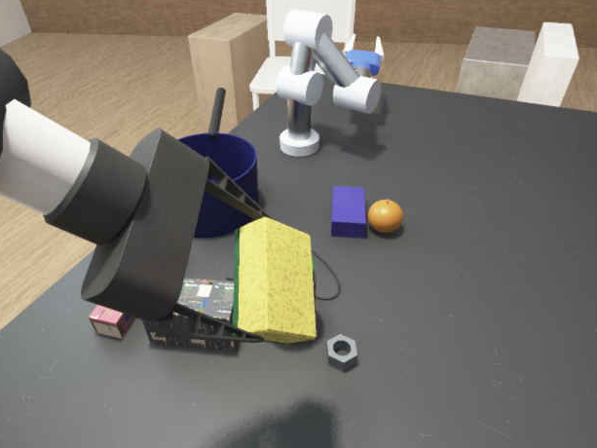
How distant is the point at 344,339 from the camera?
592mm

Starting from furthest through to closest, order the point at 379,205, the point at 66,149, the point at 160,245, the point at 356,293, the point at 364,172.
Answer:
1. the point at 364,172
2. the point at 379,205
3. the point at 356,293
4. the point at 160,245
5. the point at 66,149

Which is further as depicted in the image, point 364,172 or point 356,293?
point 364,172

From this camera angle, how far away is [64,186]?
0.236 m

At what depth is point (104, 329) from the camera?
606 mm

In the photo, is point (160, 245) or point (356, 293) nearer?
point (160, 245)

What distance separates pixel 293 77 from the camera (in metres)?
0.896

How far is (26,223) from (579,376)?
80.47 inches

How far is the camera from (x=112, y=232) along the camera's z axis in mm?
258

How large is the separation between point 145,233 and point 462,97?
1.199 metres

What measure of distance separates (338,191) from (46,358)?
0.563 metres

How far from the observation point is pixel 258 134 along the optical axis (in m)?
1.084

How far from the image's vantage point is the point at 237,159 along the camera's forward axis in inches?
34.48

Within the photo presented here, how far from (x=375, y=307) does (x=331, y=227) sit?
17.4 cm

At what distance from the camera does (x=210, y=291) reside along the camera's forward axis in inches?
23.13

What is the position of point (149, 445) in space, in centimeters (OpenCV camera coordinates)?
(-17.8, 26.4, 50.0)

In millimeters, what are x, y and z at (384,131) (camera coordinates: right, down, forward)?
(221, -238, 1091)
